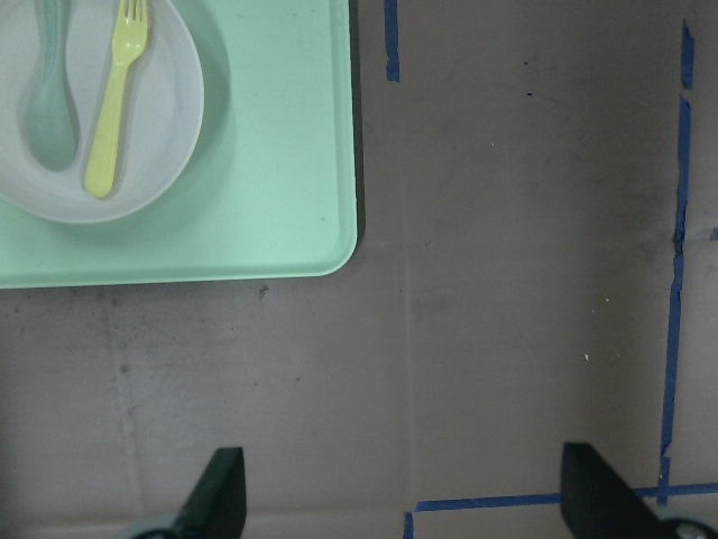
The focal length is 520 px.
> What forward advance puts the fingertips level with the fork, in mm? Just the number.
248
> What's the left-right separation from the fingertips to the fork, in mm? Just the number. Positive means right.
-186
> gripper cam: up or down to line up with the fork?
up
